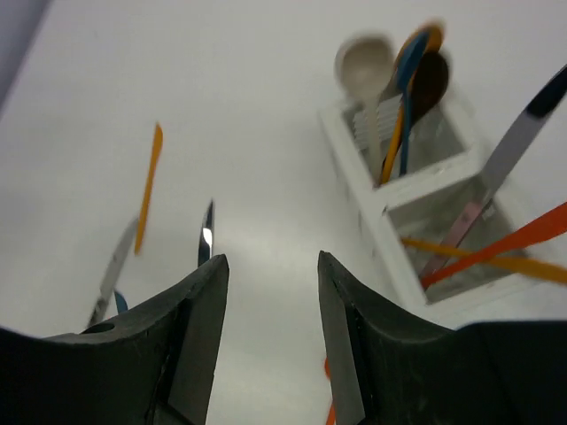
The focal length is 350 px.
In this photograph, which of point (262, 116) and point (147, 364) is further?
point (262, 116)

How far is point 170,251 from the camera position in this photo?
434 millimetres

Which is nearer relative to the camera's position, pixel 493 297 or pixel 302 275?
pixel 493 297

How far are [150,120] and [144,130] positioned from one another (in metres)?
0.016

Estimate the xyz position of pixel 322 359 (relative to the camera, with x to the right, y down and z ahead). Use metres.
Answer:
(0.040, 0.153, 0.367)

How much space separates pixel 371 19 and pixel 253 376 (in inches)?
17.91

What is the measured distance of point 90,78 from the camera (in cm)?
52.8

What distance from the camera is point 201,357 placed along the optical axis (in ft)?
0.324

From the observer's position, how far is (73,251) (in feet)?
1.530

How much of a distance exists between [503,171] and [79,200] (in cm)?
50.0

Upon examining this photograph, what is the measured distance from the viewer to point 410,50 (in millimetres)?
243

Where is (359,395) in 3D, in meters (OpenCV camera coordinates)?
(0.014, 0.034, 0.066)

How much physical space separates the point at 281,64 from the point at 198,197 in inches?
8.11

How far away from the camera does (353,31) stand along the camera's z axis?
1.460 feet

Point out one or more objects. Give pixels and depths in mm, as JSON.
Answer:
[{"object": "caddy", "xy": [381, 212], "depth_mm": 259}]

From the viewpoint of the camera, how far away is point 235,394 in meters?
0.380

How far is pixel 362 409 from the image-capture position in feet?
0.225
